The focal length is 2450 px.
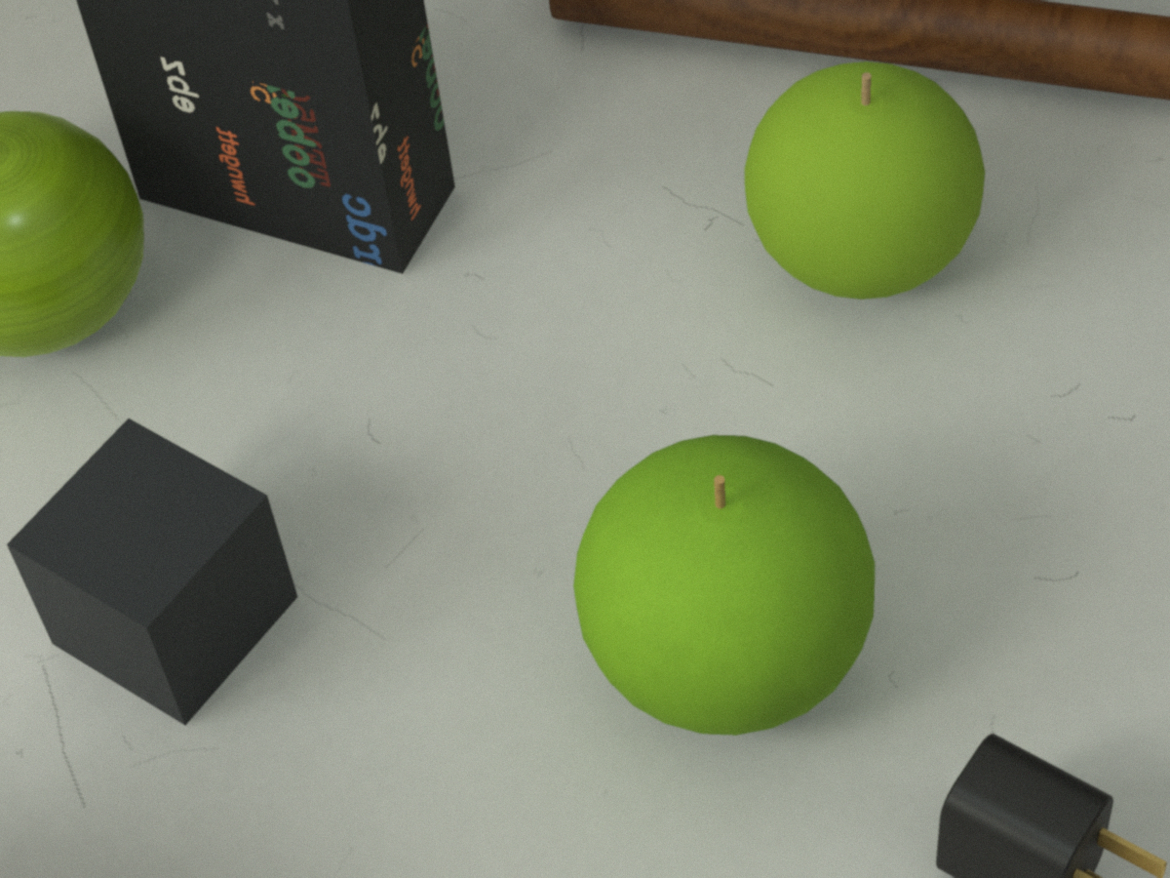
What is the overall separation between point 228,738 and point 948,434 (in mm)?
214

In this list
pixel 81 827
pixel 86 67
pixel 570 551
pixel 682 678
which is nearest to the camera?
pixel 682 678

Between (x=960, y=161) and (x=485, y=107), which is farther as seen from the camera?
(x=485, y=107)

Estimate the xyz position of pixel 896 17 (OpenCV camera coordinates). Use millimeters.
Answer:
(95, -129, 750)

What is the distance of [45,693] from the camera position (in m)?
0.65

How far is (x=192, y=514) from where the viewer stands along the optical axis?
0.63 meters

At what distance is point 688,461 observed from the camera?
600mm

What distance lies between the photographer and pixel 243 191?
2.402 feet

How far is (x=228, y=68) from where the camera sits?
68.8 cm

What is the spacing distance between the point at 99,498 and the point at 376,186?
0.429ft

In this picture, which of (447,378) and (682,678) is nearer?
(682,678)

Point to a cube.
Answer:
(155, 569)

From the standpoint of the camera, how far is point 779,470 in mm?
598

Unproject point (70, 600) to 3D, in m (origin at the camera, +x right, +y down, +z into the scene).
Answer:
(-0.131, 0.041, 0.626)

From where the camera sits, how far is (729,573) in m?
0.58

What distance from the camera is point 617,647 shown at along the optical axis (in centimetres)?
59.5

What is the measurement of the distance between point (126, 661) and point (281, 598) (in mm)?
46

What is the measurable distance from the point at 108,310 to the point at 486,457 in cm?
11.7
